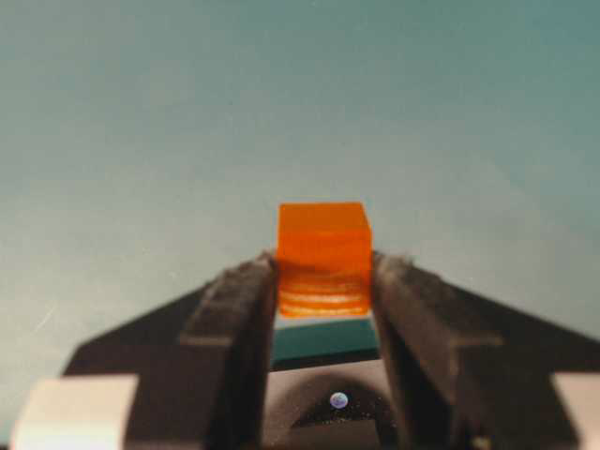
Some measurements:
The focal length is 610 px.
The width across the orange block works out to twenty-two millimetres.
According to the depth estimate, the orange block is one hundred forty-one millimetres from the camera.
